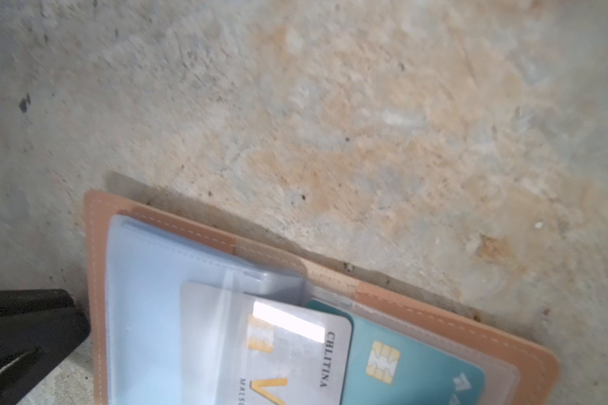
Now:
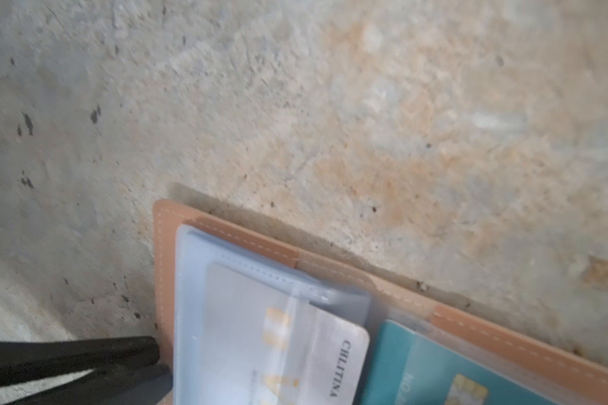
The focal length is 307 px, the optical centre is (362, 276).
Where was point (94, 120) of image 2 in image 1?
[23, 109]
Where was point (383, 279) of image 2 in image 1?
[313, 262]
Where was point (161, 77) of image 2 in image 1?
[94, 67]
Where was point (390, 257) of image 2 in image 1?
[319, 240]
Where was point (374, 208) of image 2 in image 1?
[303, 196]
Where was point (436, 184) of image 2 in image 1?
[355, 174]
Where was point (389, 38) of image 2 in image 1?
[309, 42]
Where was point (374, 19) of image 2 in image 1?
[295, 24]
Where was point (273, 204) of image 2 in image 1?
[210, 193]
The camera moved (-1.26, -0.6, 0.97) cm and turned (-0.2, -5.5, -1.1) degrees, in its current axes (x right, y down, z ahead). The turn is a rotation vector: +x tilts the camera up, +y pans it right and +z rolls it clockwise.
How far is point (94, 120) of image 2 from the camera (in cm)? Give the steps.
Match in image 1: (23, 109)
Lens distortion: small, but non-square pixels can throw off triangulation
Estimated depth ≈ 12.5 cm
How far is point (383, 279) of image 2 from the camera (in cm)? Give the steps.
Match in image 1: (313, 262)
Lens distortion: small
Without the rotation = (313, 262) rotated by (0.2, 5.5, 1.1) degrees = (343, 260)
Disparity in x = 343 - 383 = -40 px
Pixels from centre = 343 - 362 = -19 px
Depth = (focal length * move right - pixels from centre * move ahead) / disparity = (307 * (-1.26) - (-19) * 0.97) / (-40) = (-386.82 - (-18.43)) / (-40) = -368.39 / (-40) = 9.2 cm
